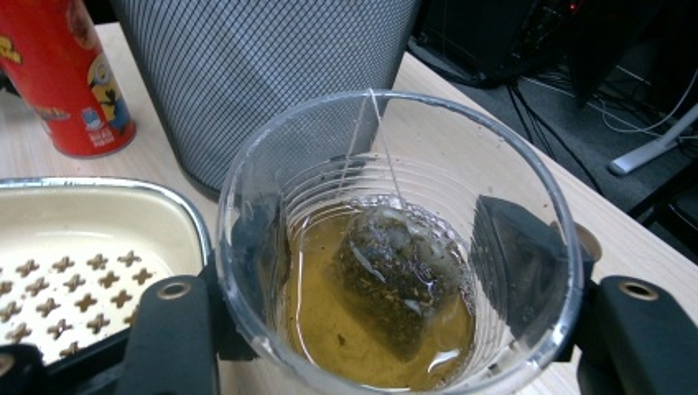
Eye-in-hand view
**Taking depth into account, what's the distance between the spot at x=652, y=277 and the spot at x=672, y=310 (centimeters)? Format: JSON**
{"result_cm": 33.5}

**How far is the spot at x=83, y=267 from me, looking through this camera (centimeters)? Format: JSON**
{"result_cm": 14.9}

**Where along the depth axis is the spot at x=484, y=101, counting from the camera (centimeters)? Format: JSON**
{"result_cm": 162.2}

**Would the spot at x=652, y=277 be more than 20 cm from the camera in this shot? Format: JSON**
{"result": true}

